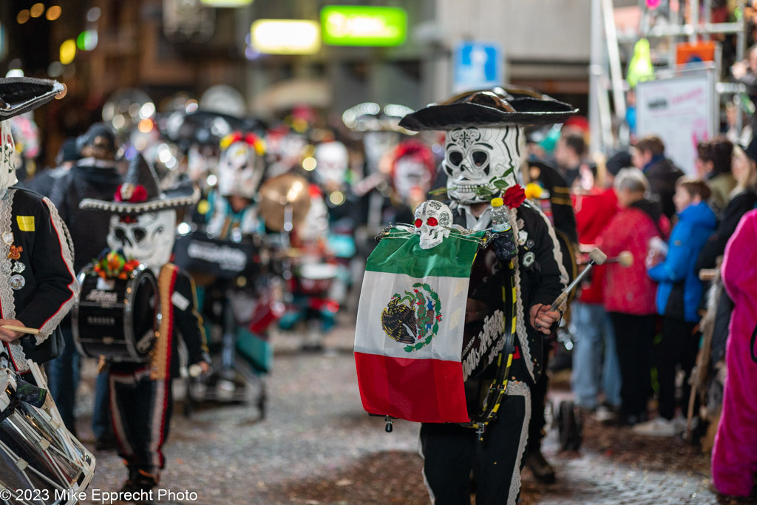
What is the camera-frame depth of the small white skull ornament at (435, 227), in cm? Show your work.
Edges: (430, 200), (430, 248)
True span parallel to the image plane ≈ 20.0 cm
Span in the image = 248 − 200 = 48 px
Focal length ≈ 1820 px
Distance = focal length × true span / span in the image = 1820 × 20.0 / 48 = 758.3 cm
